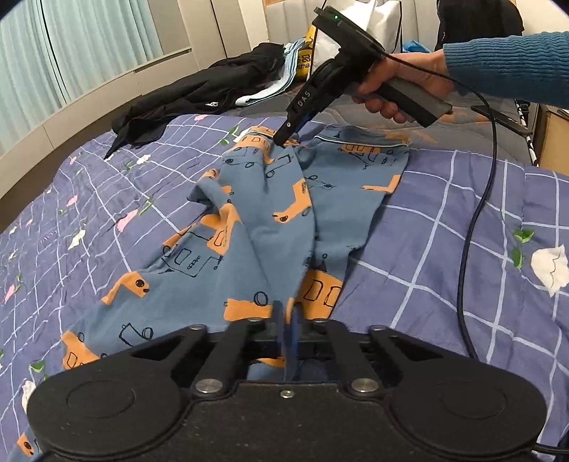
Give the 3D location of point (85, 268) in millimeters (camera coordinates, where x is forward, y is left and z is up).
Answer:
(288, 279, -32)

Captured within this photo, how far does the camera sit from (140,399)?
4.9 cm

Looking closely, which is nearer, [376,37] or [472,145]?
[472,145]

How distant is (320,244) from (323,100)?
15.8 cm

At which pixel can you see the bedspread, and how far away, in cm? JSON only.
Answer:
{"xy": [445, 231], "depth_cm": 19.3}

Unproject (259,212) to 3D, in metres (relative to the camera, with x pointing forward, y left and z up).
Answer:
(0.242, 0.027, 0.030)

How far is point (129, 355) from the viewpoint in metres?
0.067

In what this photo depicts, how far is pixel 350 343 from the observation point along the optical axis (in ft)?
0.272

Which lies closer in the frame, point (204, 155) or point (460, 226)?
point (460, 226)

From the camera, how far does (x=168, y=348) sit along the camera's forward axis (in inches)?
3.02

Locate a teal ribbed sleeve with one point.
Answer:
(509, 68)

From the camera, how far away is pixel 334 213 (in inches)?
9.07

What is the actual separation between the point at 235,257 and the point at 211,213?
0.084 metres

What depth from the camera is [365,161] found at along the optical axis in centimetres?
28.3

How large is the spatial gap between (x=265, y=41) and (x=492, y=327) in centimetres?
234.1

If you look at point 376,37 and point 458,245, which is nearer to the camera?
point 458,245

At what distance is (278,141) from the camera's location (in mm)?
306

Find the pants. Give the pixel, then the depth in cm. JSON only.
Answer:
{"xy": [270, 213], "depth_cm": 24.2}

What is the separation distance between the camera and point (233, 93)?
0.787m

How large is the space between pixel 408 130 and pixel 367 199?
0.300 meters
